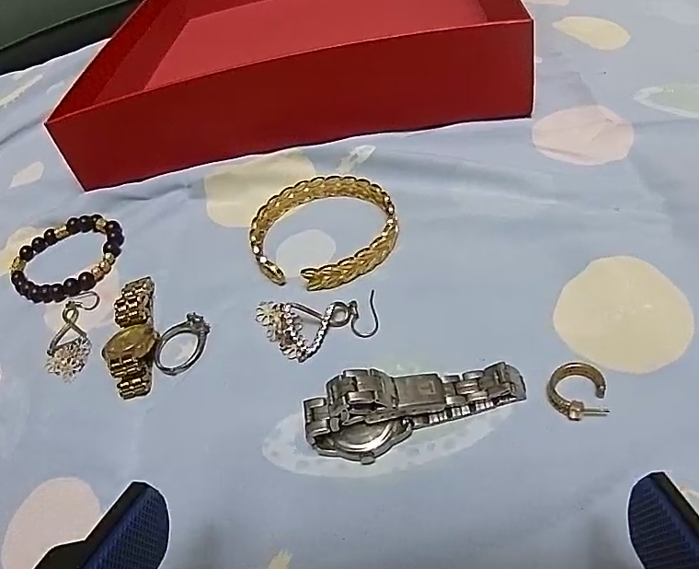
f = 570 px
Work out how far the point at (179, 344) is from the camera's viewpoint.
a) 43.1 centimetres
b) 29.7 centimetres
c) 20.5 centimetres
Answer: c)
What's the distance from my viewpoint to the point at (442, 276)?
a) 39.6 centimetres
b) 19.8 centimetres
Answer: b)
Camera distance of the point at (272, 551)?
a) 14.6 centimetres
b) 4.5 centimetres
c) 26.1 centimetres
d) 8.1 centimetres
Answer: a)
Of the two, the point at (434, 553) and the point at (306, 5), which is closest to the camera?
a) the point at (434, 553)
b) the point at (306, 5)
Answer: a)
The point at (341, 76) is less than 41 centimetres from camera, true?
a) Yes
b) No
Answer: a)
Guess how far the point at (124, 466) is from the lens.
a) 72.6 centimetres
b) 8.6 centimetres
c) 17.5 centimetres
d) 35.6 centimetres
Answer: c)
